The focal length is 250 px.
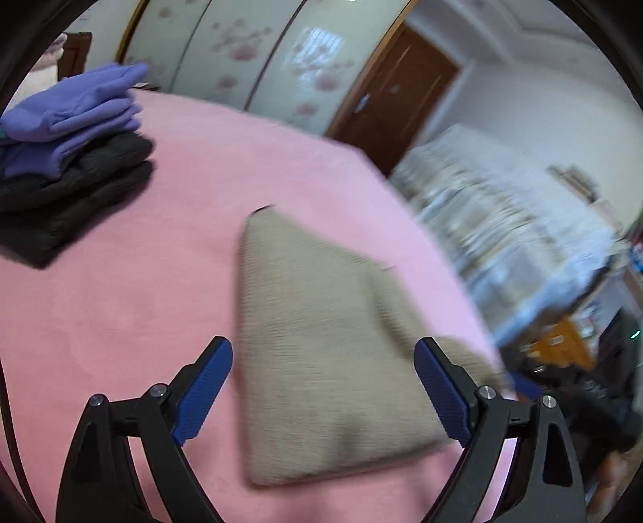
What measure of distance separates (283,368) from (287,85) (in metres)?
1.99

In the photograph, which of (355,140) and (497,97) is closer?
(497,97)

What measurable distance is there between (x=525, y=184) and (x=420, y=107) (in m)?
1.90

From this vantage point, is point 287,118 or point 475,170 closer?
point 475,170

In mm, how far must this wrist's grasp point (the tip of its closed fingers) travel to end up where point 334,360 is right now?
98

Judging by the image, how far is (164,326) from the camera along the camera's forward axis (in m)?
0.20

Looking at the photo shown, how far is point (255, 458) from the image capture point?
14.1 cm

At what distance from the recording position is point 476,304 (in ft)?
3.22

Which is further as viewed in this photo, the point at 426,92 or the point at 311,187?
the point at 426,92

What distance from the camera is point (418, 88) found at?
2027 millimetres

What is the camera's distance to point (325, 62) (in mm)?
1373

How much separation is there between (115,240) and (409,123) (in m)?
2.97

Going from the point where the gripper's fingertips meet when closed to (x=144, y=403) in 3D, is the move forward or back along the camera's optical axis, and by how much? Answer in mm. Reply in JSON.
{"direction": "back", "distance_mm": 73}

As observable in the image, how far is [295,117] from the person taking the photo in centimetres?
167.8

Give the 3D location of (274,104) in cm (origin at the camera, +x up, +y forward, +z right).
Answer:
(130.4, 156.9, -36.2)

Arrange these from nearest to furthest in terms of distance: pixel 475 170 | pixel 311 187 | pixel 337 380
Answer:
pixel 337 380, pixel 311 187, pixel 475 170

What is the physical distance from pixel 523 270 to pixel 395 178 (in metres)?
1.23

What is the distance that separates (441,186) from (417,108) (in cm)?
169.2

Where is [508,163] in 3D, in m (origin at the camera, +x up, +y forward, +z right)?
(0.655, 1.054, 1.119)

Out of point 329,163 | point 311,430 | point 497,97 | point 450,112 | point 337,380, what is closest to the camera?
point 311,430

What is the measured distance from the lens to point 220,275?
28.1 cm

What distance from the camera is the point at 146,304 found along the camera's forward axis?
205 mm

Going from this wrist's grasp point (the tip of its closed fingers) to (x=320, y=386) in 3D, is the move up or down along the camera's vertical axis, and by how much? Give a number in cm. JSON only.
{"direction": "down", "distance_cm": 5.8}

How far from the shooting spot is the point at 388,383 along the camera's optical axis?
0.718 feet

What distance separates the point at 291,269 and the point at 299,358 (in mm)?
116

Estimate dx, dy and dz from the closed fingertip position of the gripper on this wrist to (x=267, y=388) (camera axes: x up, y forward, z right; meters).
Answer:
(-0.058, 0.050, -0.043)

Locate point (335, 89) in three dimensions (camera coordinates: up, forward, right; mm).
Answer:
(1436, 1544, 108)
